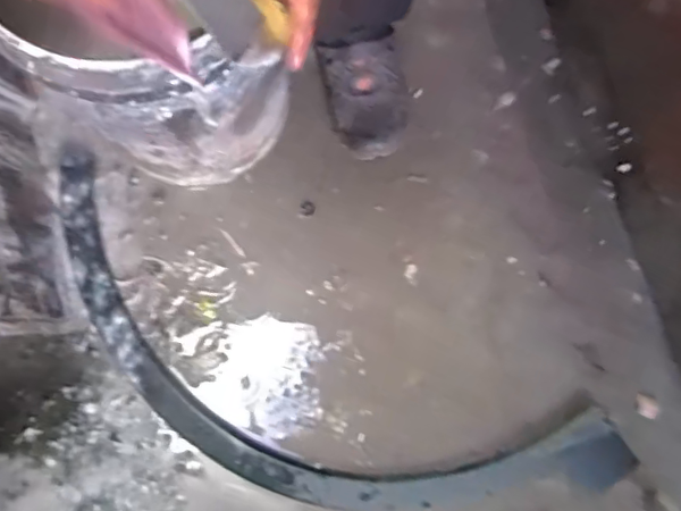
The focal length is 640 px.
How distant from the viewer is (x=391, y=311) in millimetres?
881

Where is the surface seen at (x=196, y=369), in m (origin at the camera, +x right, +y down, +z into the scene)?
(-0.187, 0.149, 0.839)

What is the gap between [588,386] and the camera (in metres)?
0.86

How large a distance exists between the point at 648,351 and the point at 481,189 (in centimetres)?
53.0

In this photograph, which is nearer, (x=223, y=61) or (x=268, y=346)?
(x=223, y=61)

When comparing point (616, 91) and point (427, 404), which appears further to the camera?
point (616, 91)

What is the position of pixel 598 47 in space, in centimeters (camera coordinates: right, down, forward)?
(48.3, -39.0, 120.0)

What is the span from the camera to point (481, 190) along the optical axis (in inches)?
35.94

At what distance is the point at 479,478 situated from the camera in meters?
0.81

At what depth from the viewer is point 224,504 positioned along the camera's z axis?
0.81 meters

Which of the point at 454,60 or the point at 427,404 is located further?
the point at 454,60

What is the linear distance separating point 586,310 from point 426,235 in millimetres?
285

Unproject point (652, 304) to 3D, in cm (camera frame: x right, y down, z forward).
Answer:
(57.8, 9.1, 119.6)

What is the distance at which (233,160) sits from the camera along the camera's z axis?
85.1cm

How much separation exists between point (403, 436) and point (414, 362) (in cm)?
9.7

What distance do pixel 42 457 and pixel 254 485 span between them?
0.27m

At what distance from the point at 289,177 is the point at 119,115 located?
29.5 cm

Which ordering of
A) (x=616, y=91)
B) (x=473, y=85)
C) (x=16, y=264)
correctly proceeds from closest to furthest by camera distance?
(x=16, y=264) → (x=473, y=85) → (x=616, y=91)

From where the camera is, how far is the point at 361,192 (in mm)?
909

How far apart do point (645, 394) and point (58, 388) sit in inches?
38.63

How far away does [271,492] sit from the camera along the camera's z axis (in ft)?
2.67

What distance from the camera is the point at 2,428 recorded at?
2.700 feet

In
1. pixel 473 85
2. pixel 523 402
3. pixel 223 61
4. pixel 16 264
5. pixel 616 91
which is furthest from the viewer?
pixel 616 91
